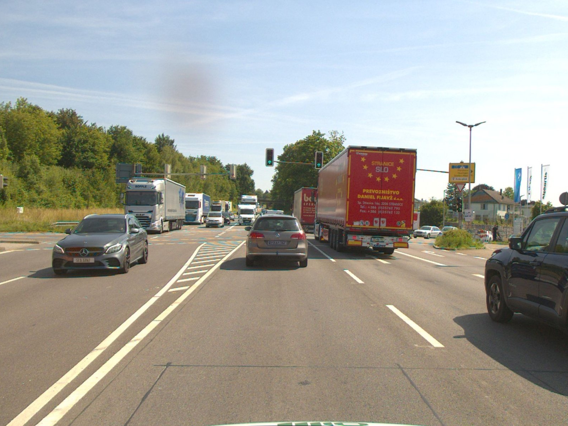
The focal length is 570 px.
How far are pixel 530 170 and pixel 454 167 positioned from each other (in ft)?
68.7

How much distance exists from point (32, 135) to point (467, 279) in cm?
7591

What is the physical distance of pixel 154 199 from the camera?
137 feet

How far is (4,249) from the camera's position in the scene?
78.4 feet

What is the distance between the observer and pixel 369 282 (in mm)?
12974

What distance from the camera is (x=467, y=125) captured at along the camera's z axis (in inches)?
1669

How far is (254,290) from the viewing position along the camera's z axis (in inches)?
451

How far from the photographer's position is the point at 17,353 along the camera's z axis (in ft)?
21.4

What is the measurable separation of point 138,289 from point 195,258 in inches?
313

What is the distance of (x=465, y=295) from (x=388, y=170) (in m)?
10.3

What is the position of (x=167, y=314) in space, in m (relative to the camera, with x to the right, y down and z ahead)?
(-1.76, 1.46, 8.67)

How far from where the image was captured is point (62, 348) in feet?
21.7

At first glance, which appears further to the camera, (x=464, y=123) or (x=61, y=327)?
(x=464, y=123)

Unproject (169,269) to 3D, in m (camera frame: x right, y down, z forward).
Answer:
(-3.12, 1.48, 15.65)

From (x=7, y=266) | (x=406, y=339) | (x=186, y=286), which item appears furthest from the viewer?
(x=7, y=266)

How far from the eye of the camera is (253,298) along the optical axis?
33.8 feet

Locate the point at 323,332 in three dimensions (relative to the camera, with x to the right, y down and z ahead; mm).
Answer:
(520, 1479, 7446)

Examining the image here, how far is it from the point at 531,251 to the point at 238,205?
2617 inches

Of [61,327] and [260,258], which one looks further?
[260,258]

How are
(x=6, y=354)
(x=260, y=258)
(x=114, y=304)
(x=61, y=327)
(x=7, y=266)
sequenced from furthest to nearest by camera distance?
(x=7, y=266)
(x=260, y=258)
(x=114, y=304)
(x=61, y=327)
(x=6, y=354)

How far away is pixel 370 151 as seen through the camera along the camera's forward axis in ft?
69.1

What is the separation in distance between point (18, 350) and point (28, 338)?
0.70 m

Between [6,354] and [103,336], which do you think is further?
[103,336]
